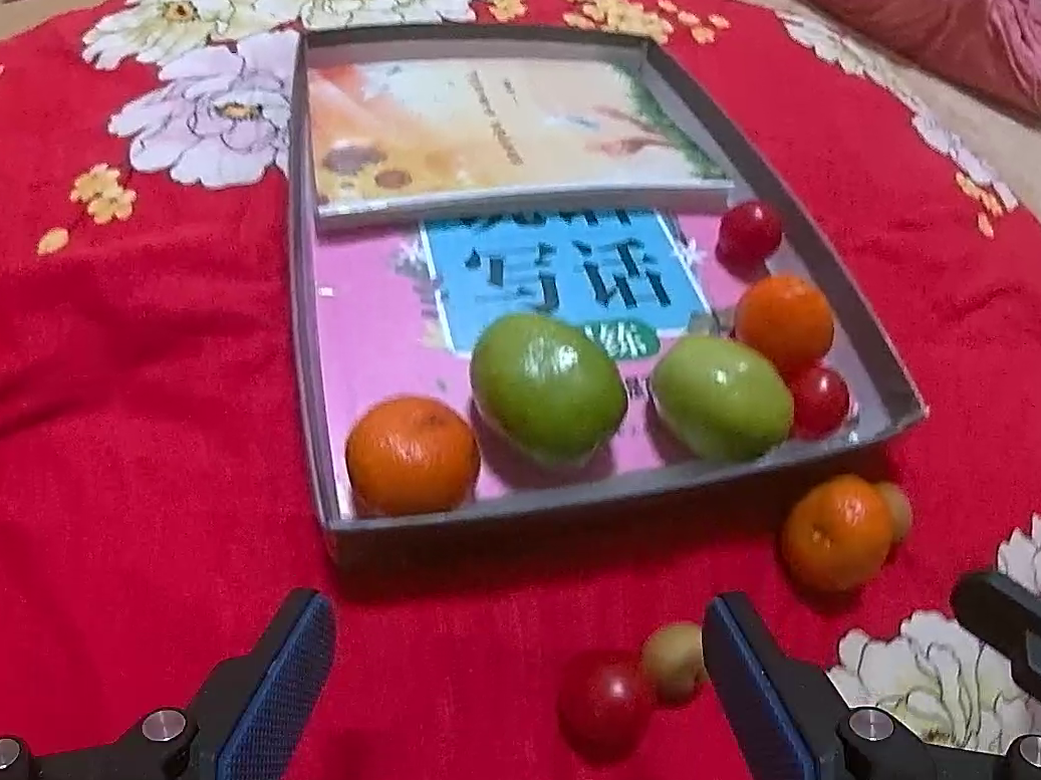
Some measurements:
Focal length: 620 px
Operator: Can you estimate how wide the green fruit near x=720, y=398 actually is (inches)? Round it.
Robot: 2 inches
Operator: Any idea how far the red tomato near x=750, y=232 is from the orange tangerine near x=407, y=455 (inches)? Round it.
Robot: 7 inches
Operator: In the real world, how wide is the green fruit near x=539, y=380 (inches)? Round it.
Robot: 2 inches
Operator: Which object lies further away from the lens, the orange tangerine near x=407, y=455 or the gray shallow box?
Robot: the gray shallow box
